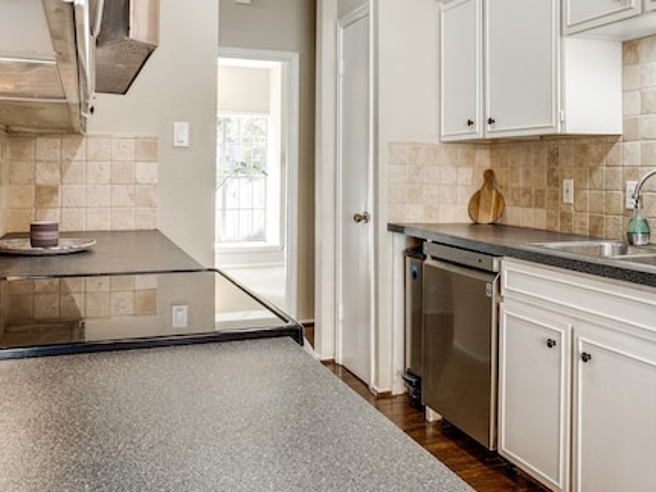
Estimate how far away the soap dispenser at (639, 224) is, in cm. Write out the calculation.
Edges: (638, 196), (637, 245)
Real span ≈ 18.4 cm
Span in the image = sqrt((638 - 637)^2 + (245 - 196)^2) = 49 px
Focal length ≈ 670 px
Distance from the camera = focal length * real span / span in the image = 670 * 18.4 / 49 = 251.6 cm
